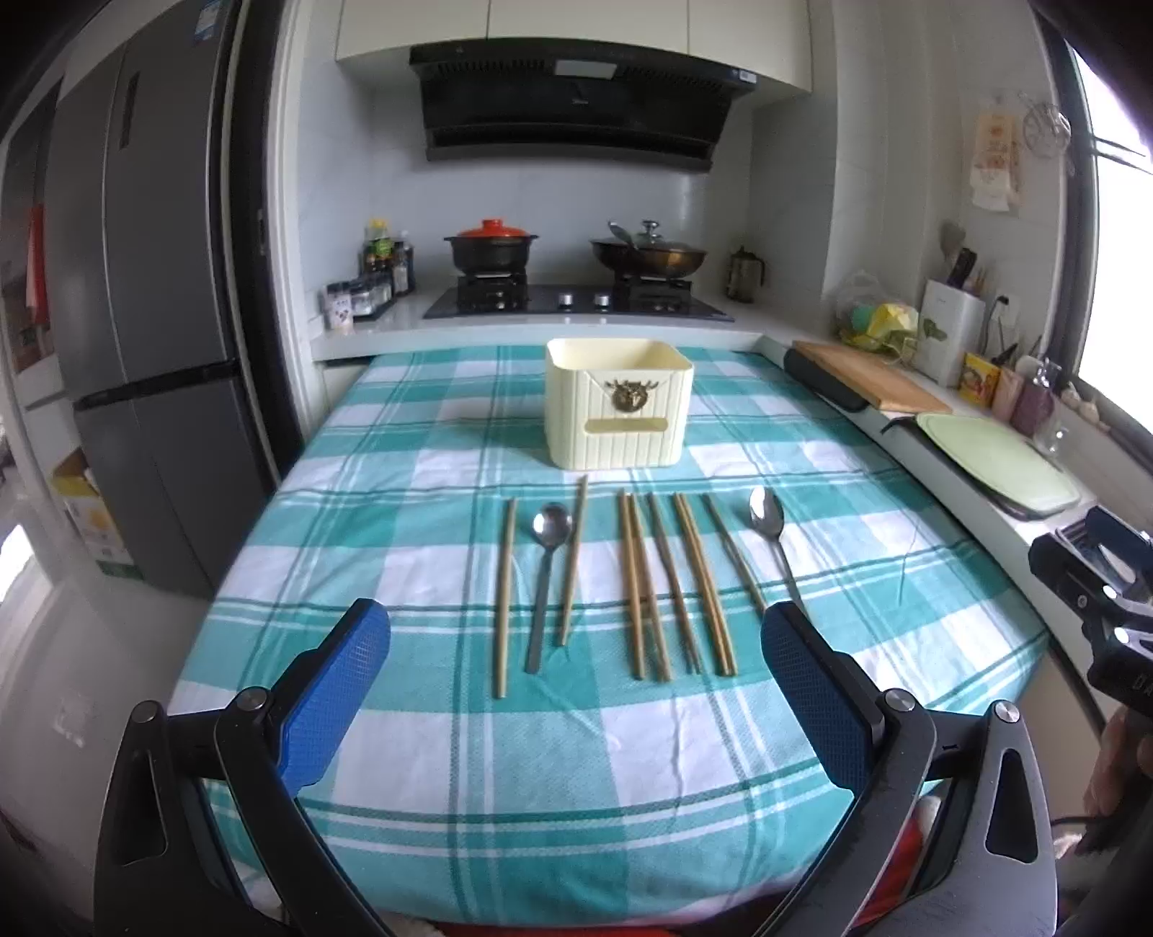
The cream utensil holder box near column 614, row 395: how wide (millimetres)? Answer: I'd say 165 millimetres.
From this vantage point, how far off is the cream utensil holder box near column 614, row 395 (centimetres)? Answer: Looks like 47.7 centimetres.
